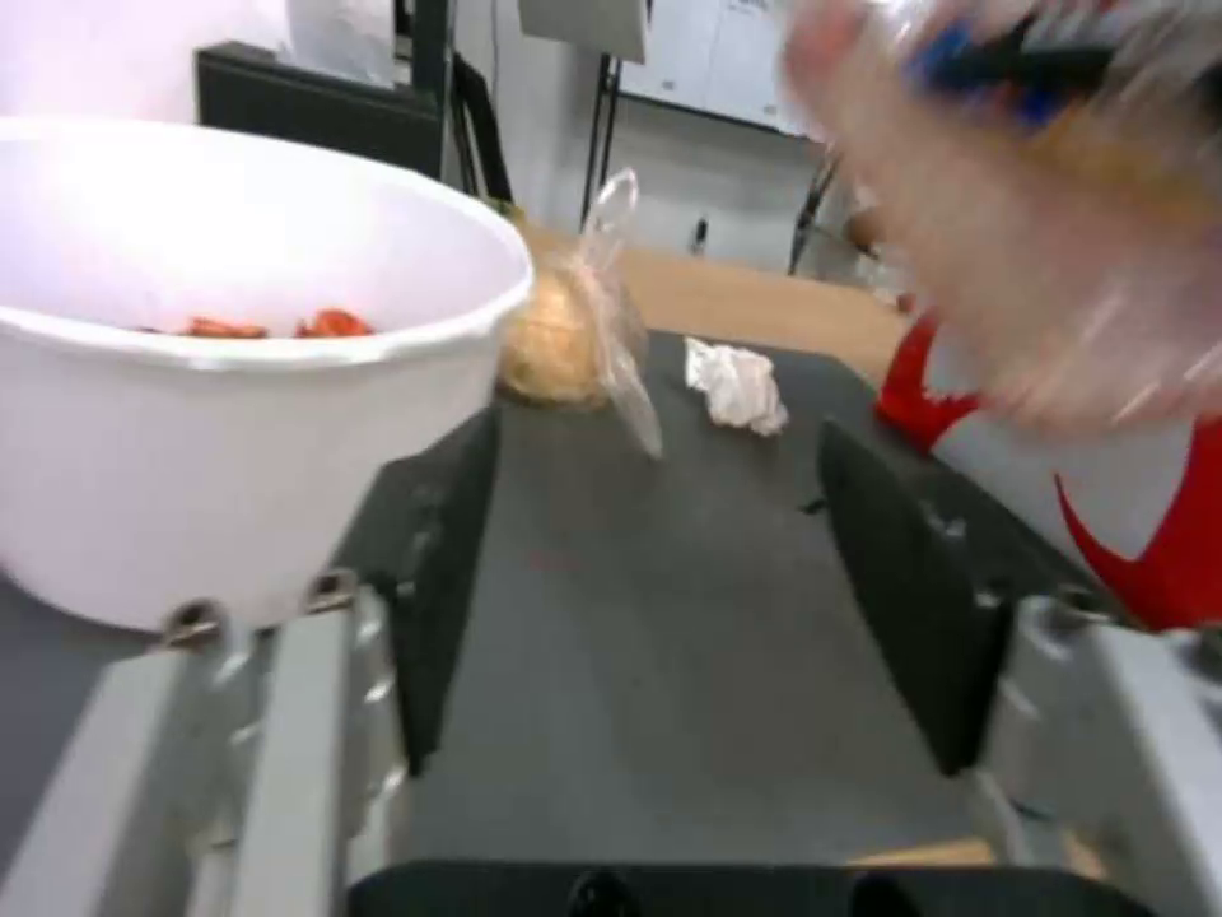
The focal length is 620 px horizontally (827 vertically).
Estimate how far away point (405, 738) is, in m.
0.083
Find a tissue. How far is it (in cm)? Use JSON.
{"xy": [736, 385], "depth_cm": 42.2}
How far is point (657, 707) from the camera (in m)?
0.236
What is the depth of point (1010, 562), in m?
0.085
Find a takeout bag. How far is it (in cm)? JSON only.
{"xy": [1146, 535], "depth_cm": 33.6}
